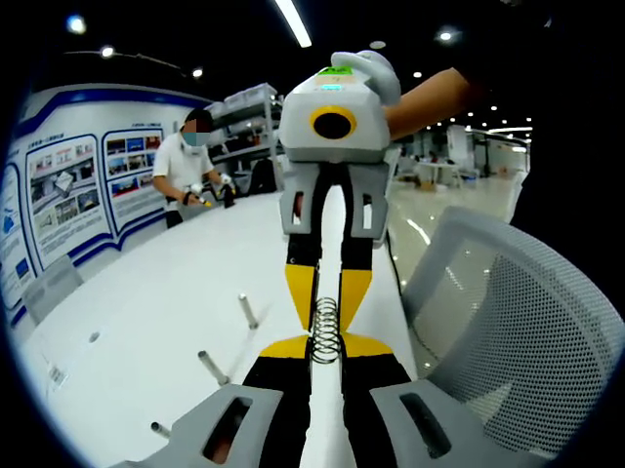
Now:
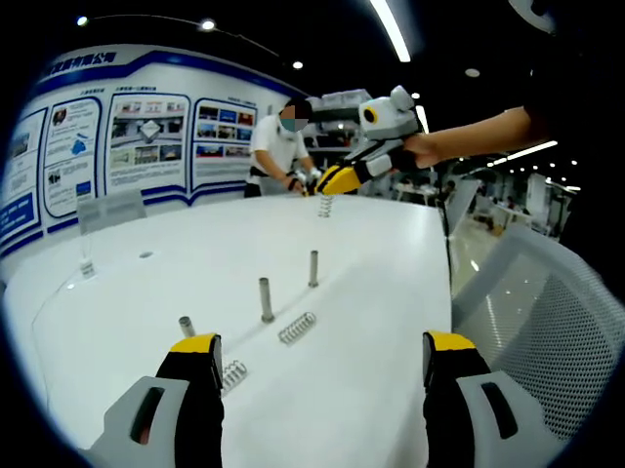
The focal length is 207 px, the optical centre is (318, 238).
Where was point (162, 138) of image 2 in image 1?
[77, 188]
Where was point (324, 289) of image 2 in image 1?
[267, 324]
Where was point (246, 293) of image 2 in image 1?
[195, 356]
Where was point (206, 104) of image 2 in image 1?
[112, 138]
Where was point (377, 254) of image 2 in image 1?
hidden
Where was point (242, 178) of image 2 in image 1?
[160, 206]
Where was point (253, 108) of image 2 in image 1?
[158, 129]
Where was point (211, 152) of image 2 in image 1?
[126, 187]
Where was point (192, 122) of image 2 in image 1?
[102, 161]
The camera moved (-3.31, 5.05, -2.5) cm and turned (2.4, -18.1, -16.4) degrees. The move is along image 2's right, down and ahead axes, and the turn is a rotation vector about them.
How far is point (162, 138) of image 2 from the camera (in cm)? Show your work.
Same point in image 1: (77, 188)
Lens distortion: too large to triangulate
Depth ≈ 146.9 cm
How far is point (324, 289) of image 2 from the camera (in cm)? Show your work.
Same point in image 1: (267, 324)
Lens distortion: too large to triangulate
Depth ≈ 32.0 cm
